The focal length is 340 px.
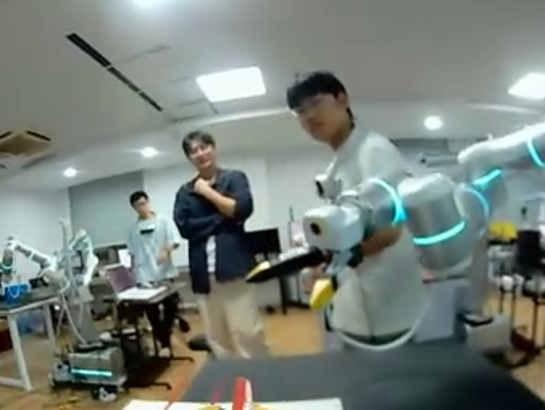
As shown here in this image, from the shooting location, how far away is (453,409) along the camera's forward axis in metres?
0.450

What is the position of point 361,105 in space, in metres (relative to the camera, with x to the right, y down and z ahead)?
(1.147, -1.293, 4.164)

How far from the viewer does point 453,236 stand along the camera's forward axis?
0.528 metres

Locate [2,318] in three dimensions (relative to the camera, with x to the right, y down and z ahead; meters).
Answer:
(-3.722, 1.420, 3.433)

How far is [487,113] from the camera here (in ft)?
14.046

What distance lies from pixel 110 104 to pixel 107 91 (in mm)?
306

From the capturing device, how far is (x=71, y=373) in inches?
87.20

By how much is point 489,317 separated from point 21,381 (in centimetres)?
390.1

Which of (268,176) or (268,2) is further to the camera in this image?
(268,176)

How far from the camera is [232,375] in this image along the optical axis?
0.726 metres

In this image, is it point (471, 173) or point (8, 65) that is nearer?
point (471, 173)

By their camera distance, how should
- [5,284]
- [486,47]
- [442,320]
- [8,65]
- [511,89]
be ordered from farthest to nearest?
[511,89], [486,47], [5,284], [8,65], [442,320]

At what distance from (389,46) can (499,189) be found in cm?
252.0

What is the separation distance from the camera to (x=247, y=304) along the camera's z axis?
184.1 centimetres

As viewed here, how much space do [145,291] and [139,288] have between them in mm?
211

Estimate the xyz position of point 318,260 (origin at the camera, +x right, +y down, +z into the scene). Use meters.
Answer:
(0.081, 0.096, 0.588)

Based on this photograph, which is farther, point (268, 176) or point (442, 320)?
point (268, 176)

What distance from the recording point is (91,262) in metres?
2.986

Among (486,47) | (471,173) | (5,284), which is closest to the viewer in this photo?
(471,173)

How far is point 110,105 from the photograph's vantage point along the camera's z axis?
317.9cm

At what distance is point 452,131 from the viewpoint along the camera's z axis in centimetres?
520.3

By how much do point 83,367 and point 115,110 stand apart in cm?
259.5

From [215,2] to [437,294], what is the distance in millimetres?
2271
